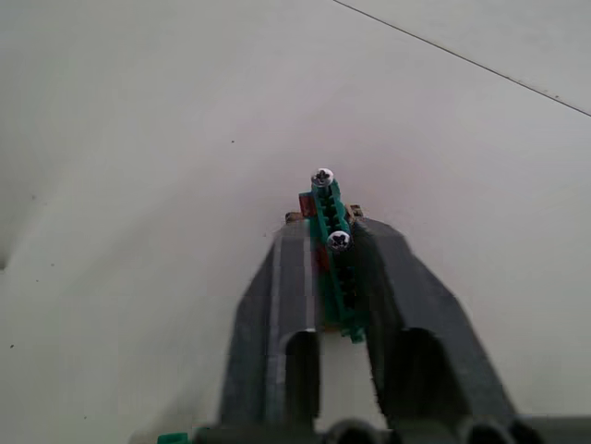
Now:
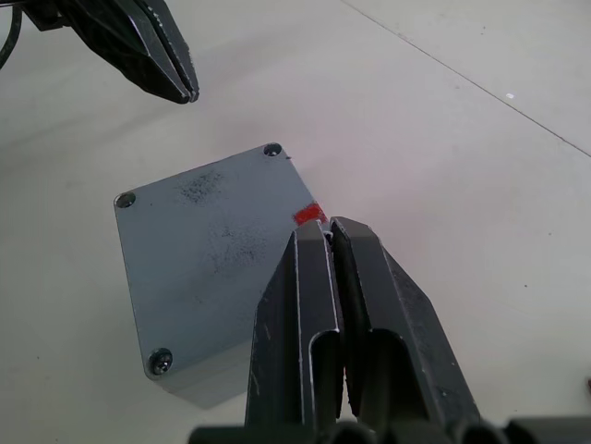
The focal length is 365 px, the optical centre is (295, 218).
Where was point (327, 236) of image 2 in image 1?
on the gripper
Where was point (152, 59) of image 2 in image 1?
out of view
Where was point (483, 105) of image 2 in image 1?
out of view
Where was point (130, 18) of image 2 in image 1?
out of view
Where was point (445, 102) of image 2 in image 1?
out of view
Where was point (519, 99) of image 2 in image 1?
out of view
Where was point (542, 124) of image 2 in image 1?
out of view
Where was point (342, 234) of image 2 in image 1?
on the gripper
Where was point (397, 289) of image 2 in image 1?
on the gripper
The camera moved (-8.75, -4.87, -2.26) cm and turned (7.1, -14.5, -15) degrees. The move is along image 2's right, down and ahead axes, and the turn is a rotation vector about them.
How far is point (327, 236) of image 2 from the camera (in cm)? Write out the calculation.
In image 1: it moves with the camera, so can't triangulate
Estimated depth ~ 8.9 cm
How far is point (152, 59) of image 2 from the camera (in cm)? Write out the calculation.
In image 1: out of view, so can't triangulate
Estimated depth ~ 12.7 cm
